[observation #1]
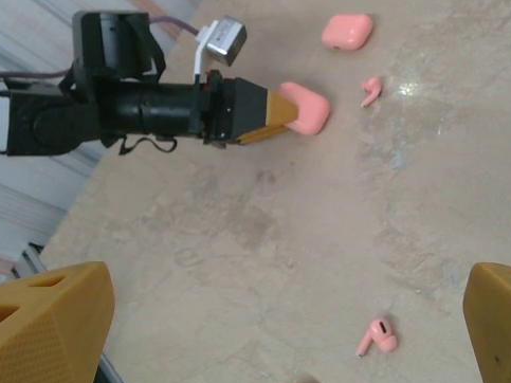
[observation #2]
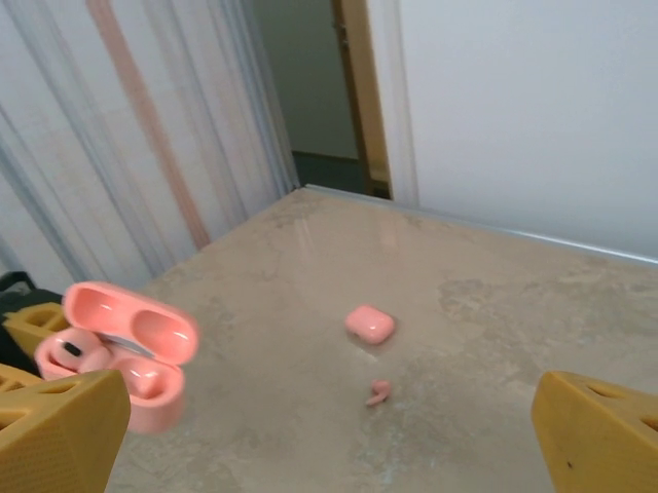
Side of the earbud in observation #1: right.
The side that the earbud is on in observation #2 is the left.
